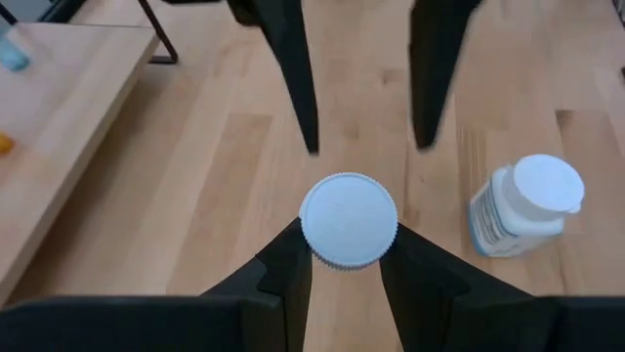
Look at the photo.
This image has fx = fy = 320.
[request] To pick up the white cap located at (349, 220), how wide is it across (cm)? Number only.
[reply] 2.5
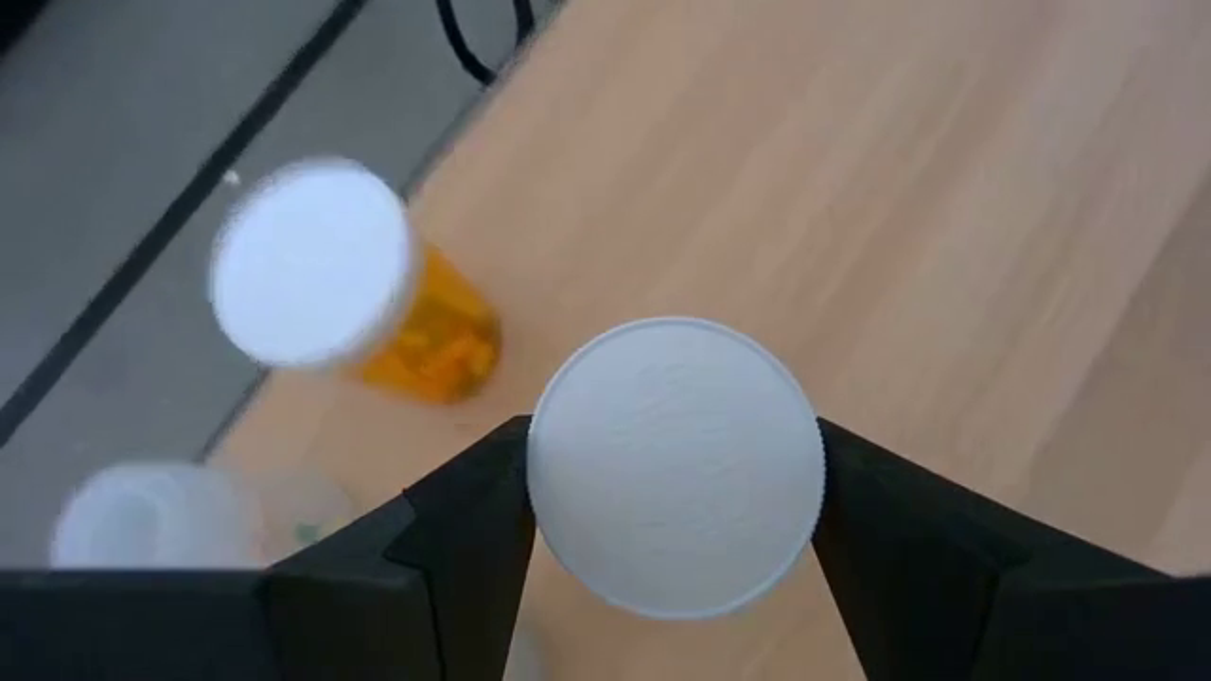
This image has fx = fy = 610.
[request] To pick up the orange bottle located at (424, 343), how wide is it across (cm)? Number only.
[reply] 3.5
